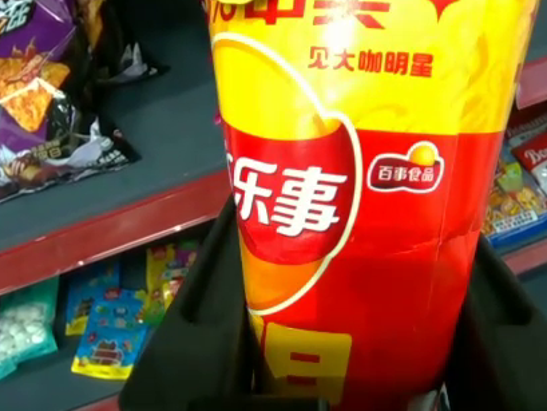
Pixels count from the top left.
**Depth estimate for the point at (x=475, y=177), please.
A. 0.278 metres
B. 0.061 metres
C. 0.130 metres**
B. 0.061 metres

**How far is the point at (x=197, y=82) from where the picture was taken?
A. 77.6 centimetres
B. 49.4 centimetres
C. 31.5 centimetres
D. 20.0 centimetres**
B. 49.4 centimetres

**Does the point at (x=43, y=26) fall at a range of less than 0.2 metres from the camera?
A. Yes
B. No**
B. No

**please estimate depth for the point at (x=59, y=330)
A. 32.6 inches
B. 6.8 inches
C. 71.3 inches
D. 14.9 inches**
A. 32.6 inches

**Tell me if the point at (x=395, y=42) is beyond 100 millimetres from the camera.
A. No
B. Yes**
A. No

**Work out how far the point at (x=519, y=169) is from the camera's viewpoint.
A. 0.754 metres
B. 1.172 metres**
A. 0.754 metres

